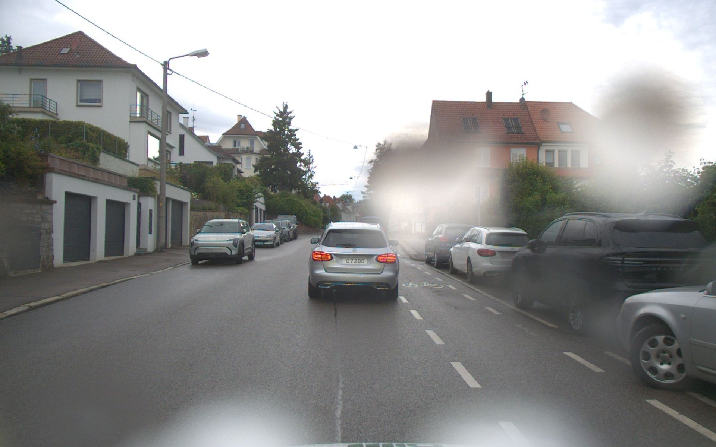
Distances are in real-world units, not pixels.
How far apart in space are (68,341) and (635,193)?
1315 centimetres

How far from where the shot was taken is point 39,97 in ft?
132

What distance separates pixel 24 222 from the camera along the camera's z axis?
50.7 feet

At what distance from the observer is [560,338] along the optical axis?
8289mm

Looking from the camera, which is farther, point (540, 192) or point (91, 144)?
point (91, 144)

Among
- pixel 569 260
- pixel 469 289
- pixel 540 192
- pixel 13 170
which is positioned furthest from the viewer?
pixel 540 192

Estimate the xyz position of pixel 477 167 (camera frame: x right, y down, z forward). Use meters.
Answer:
(10.38, -4.59, 55.20)

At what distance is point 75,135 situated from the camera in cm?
2726

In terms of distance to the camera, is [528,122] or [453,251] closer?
[453,251]

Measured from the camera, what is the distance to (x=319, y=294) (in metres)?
11.2

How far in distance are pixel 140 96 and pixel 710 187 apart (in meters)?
39.3

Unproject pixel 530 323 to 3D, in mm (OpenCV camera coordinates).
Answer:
(2600, 1543, 9383)

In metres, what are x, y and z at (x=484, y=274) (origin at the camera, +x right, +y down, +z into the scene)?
(3.04, 1.31, 15.20)

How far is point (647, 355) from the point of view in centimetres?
576

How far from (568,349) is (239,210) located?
42.4m

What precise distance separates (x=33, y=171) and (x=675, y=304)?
16.2 metres

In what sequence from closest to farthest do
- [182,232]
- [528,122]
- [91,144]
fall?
[91,144] → [182,232] → [528,122]

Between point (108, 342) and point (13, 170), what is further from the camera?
point (13, 170)

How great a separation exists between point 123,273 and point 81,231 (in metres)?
3.37

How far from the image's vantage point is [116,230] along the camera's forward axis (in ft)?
74.1

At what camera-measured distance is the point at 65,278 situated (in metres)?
15.2

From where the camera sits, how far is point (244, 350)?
23.6ft

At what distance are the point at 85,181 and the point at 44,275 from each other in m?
4.66
